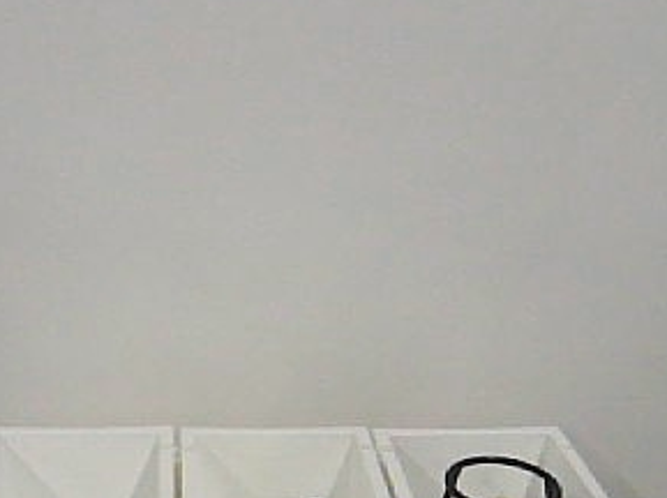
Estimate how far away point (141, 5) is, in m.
0.850
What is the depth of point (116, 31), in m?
0.855
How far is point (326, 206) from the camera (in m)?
0.910
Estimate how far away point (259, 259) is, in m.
0.933
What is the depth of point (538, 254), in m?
0.936
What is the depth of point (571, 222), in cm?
92.6
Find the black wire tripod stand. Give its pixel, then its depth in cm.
(453, 496), 92.7 cm
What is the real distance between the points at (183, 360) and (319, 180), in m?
0.189
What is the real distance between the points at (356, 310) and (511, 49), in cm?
23.4
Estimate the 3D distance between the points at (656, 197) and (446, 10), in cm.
23.4
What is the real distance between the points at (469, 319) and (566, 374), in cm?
10.5
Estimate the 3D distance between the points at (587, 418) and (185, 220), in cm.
39.5
